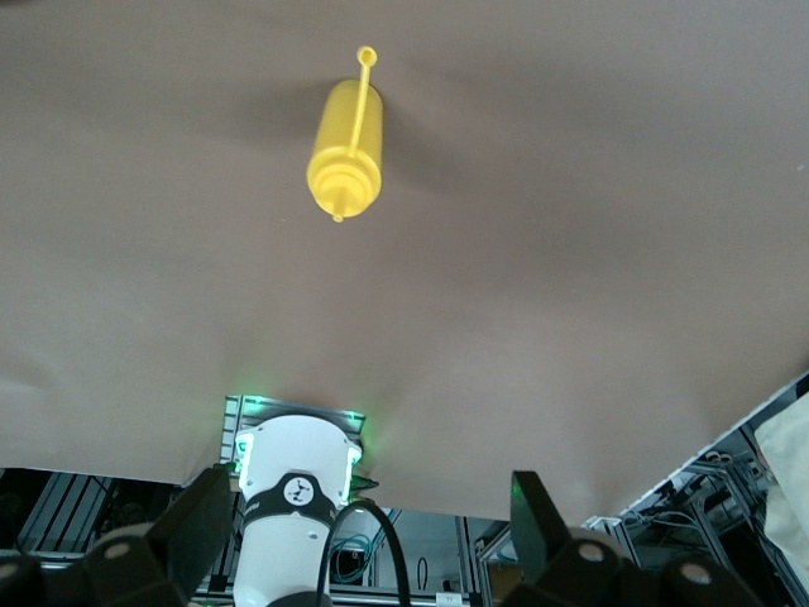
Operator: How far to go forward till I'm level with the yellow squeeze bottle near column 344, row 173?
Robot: Around 15.7 centimeters to go.
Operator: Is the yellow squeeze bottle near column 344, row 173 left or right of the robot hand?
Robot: Left, no doubt.
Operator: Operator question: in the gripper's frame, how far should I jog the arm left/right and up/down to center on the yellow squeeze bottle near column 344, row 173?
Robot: It's 2.7 centimeters left and 12.5 centimeters up.
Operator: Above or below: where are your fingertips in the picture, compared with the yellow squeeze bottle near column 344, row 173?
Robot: In the picture, the fingertips are below the yellow squeeze bottle near column 344, row 173.
